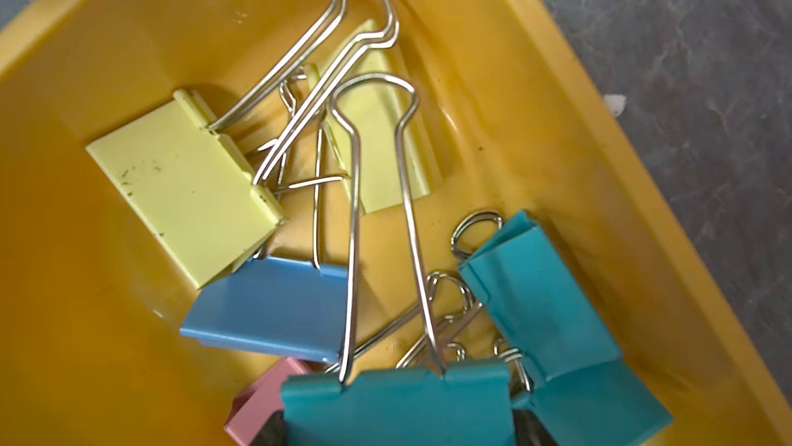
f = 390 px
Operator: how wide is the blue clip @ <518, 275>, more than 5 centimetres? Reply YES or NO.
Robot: NO
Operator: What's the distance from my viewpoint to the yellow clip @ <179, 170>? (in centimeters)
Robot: 12.8 centimetres
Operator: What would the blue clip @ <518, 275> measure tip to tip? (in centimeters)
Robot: 5.3 centimetres
